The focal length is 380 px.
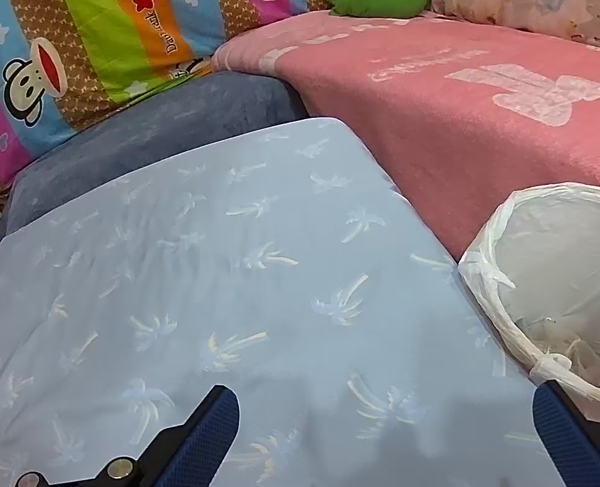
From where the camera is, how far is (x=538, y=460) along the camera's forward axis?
0.156 metres

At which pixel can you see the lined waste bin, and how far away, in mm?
(595,301), 348 mm

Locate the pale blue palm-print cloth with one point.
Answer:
(180, 295)

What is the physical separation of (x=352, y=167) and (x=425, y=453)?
325mm

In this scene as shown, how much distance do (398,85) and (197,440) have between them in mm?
554

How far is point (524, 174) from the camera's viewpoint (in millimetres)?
382

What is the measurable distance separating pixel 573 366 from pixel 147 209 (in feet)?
1.821

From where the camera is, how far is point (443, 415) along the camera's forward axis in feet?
0.646

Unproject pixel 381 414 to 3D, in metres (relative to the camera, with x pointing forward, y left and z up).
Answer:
(0.208, -0.046, -0.102)

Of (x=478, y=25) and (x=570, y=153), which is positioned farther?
(x=478, y=25)

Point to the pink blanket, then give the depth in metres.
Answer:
(595, 134), 0.341 metres

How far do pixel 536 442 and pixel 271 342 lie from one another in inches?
7.44

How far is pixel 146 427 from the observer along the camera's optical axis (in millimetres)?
233

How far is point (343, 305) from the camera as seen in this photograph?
0.918ft

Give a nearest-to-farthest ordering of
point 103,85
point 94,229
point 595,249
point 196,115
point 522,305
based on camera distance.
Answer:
point 595,249
point 522,305
point 94,229
point 196,115
point 103,85

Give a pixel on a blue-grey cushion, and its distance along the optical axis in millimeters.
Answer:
[155, 134], 742 millimeters

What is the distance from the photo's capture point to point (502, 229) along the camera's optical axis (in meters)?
0.288

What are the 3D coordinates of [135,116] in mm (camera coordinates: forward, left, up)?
(903, 445, 332)

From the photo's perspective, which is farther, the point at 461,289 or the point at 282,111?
the point at 282,111

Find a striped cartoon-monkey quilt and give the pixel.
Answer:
(68,10)

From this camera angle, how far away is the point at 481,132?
0.417 metres

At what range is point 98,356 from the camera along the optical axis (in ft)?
0.966
